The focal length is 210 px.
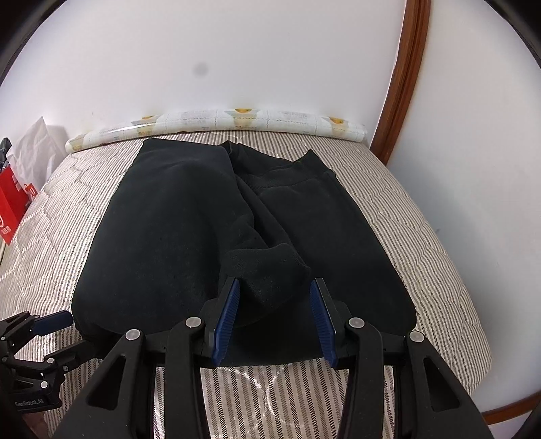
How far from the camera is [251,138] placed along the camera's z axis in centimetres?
43.2

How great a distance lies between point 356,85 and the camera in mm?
430

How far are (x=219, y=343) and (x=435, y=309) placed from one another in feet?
0.929

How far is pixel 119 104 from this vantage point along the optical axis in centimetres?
35.5

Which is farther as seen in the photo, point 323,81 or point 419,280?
point 323,81

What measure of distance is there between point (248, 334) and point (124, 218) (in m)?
0.156

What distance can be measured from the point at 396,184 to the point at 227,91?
44.6 cm

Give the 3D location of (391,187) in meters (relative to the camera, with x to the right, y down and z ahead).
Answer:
(0.246, -0.087, 0.382)

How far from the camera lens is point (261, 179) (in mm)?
297

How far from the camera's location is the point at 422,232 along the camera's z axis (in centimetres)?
30.3

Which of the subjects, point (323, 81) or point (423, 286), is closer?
point (423, 286)

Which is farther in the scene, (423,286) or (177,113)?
(177,113)

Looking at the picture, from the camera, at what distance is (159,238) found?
143 mm

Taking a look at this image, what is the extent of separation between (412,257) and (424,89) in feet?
1.526

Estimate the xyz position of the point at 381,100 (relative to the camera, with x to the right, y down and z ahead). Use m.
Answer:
(0.316, -0.377, 0.465)

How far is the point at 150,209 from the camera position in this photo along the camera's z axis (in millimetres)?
166

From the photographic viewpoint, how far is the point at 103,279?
0.123 m
